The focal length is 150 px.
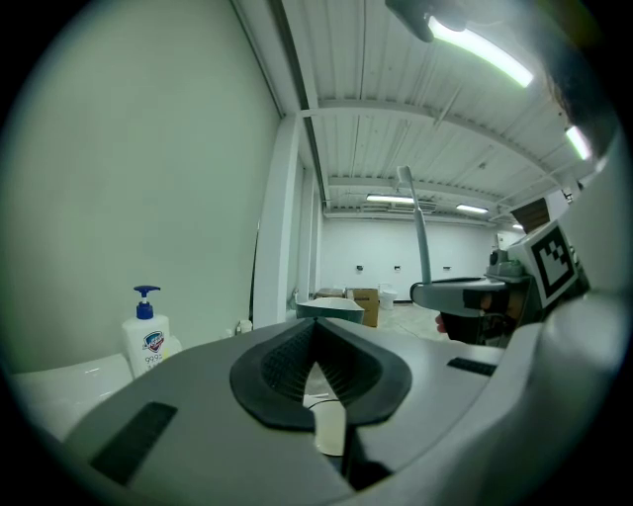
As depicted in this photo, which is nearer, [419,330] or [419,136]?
[419,136]

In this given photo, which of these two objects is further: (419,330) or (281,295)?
(419,330)

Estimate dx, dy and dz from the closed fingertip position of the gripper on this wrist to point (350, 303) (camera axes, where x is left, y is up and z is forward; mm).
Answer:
(-456, -676, 1802)

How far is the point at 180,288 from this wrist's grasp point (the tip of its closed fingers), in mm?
660

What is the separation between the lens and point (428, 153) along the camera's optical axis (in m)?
1.781

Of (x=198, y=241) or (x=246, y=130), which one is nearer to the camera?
(x=198, y=241)

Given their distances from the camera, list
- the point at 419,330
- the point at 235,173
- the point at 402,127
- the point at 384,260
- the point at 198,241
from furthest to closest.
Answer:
1. the point at 384,260
2. the point at 419,330
3. the point at 402,127
4. the point at 235,173
5. the point at 198,241

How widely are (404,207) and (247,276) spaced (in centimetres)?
391.1

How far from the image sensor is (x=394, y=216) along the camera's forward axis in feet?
11.757

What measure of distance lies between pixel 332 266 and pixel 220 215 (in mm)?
3430

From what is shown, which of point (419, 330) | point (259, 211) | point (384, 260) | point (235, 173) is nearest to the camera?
point (235, 173)

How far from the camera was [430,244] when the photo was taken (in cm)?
358.5

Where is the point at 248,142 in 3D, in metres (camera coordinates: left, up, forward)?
(0.439, 0.700, 0.799)

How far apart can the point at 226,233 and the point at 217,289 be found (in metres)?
0.303

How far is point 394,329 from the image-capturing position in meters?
2.036

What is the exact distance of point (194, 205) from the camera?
510 millimetres

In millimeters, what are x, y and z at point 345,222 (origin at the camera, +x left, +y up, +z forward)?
(-800, 736, 3959)

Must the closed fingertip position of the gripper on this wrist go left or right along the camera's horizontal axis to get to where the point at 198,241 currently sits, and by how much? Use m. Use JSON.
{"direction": "left", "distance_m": 0.524}

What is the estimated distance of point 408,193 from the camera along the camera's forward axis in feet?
9.621

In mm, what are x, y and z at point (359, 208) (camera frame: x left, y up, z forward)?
(-1200, 1163, 3956)

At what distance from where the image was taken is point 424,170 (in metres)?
2.190

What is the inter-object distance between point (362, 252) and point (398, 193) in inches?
67.15

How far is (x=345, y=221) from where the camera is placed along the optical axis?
396.1cm

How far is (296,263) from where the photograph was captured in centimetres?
194.6

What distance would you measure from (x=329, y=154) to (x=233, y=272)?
226.3 centimetres

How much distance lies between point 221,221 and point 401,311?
355.3 centimetres

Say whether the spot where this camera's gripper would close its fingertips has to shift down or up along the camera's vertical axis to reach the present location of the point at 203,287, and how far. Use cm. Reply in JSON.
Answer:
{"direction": "down", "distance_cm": 12.2}
